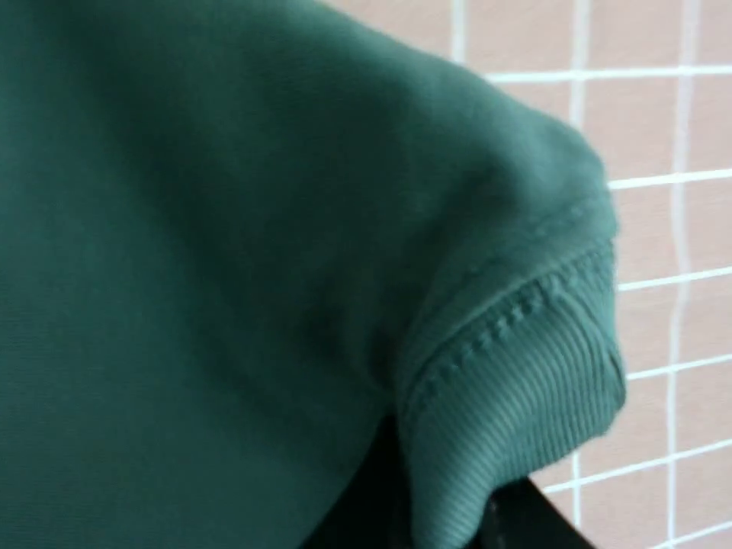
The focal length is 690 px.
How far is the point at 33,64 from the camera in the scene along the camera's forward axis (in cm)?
16.3

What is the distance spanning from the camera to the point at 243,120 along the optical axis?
14.8cm

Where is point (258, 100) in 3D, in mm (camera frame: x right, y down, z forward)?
(-22, -36, 147)

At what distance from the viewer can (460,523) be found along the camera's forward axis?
83 millimetres

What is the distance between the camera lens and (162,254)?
160 mm

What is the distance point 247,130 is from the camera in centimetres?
14.8

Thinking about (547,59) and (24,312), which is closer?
(24,312)

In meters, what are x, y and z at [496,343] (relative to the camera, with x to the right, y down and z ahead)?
(0.016, 0.009, 0.086)

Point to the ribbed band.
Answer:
[519,405]

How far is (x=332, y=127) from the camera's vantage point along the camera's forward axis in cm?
14.4

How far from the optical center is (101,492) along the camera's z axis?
0.159 m

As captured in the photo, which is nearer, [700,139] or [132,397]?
[132,397]

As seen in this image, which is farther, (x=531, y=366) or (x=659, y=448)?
(x=659, y=448)

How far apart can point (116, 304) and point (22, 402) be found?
0.029 metres

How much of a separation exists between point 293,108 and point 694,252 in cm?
19.6

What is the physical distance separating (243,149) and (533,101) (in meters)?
0.129

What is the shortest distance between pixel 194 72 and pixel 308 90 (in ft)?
0.080

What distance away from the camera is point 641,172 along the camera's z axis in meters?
0.259
